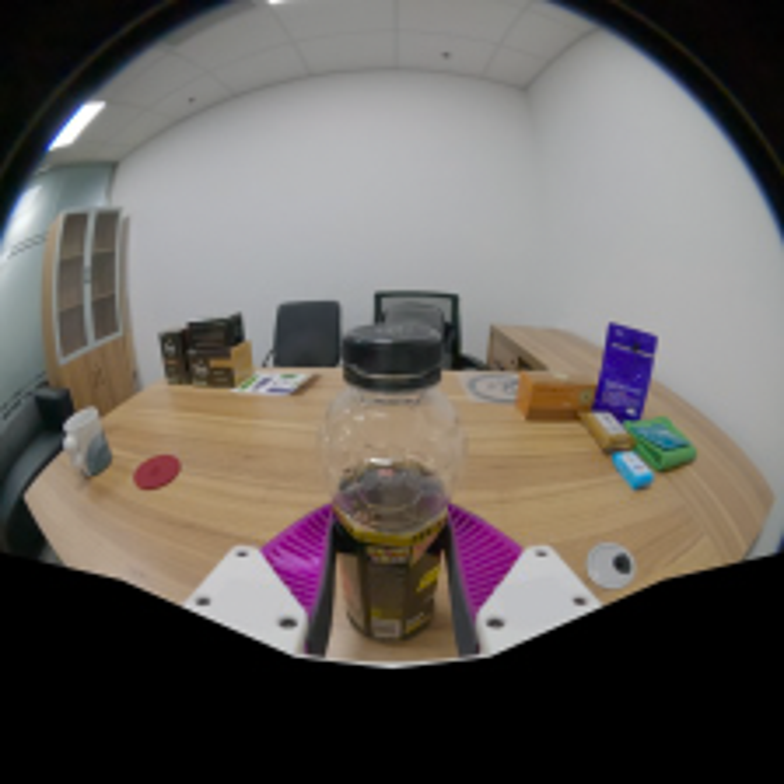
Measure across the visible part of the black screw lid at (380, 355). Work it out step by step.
True span ≈ 3.1 cm
Endpoints: (344, 355), (439, 355)
Span in pixels = 439 - 344 = 95 px
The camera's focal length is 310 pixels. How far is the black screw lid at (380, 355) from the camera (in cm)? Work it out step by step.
Distance = focal length · true span / span in pixels = 310 · 3.1 / 95 = 10.1 cm
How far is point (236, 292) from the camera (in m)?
1.78
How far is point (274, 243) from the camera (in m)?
1.67
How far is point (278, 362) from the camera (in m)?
1.59
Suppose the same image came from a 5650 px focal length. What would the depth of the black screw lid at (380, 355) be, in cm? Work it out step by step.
Distance = focal length · true span / span in pixels = 5650 · 3.1 / 95 = 184.4 cm
